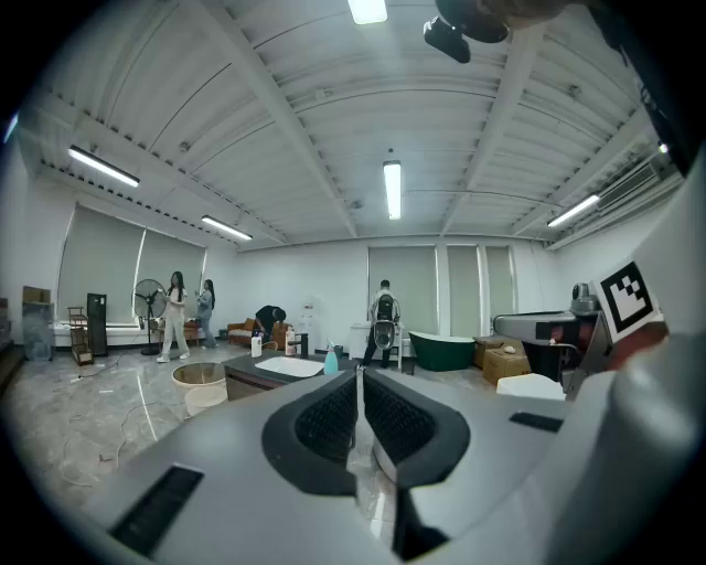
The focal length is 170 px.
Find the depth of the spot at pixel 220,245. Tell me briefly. From the lens, the spot at pixel 220,245 is about 381.3 centimeters away.
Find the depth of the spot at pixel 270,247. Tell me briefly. From the lens, the spot at pixel 270,247 is about 417.5 centimeters away.
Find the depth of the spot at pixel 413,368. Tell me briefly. From the lens, the spot at pixel 413,368 is about 245.0 centimeters away.
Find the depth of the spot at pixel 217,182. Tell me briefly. From the lens, the spot at pixel 217,182 is about 179.4 centimeters away.
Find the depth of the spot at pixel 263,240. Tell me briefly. From the lens, the spot at pixel 263,240 is about 414.6 centimeters away.
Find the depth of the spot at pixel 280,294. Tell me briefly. From the lens, the spot at pixel 280,294 is about 391.9 centimeters away.
